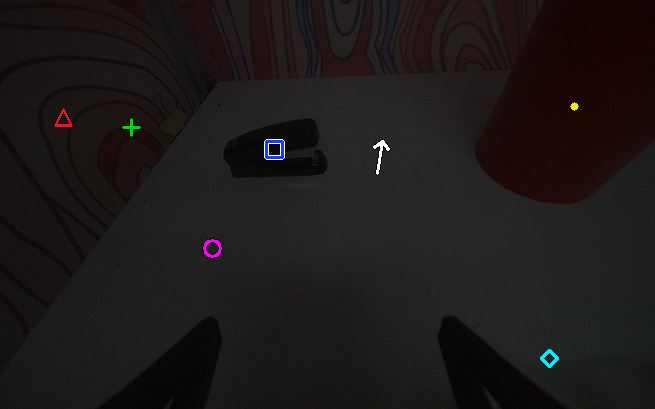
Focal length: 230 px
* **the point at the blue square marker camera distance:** 23 centimetres.
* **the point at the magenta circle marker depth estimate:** 21 centimetres.
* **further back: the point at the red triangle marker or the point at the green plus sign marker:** The point at the green plus sign marker.
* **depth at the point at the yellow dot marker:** 16 centimetres.
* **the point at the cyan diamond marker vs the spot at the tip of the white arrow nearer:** The point at the cyan diamond marker.
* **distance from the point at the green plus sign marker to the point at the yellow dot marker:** 44 centimetres.
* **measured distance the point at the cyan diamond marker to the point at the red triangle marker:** 43 centimetres.
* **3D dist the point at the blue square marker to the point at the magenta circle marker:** 11 centimetres.
